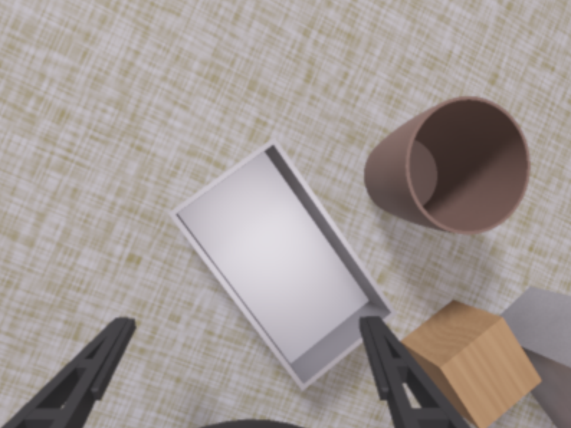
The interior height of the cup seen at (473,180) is 48 millimeters.
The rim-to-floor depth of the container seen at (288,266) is 22 millimeters.
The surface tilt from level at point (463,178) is 82 deg.
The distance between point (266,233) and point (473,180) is 89 millimeters.
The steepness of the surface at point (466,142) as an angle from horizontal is 83 deg.
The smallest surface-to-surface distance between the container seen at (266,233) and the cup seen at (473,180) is 22 millimeters.
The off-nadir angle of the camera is 12 deg.
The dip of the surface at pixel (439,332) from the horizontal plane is 90 deg.
